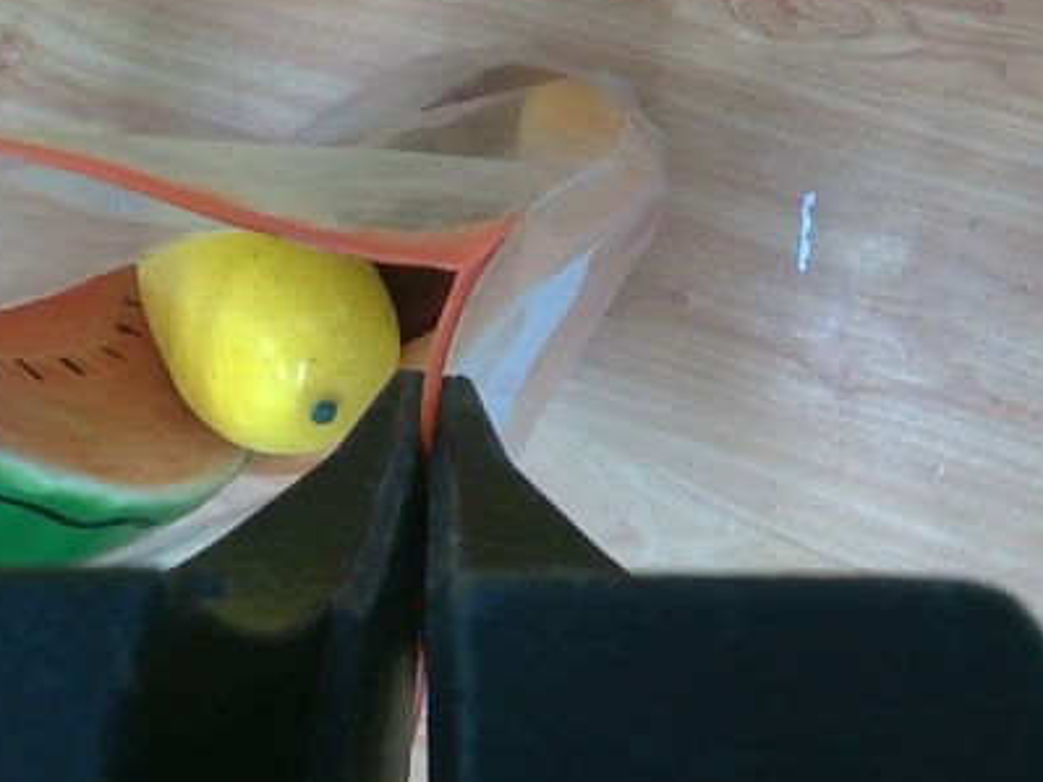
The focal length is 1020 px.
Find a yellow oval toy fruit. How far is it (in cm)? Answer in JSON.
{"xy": [278, 338], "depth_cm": 24.9}
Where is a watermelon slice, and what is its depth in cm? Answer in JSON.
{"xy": [27, 432], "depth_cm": 24.1}
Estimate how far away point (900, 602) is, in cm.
3.3
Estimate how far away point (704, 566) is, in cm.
36.2
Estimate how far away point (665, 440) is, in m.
0.359
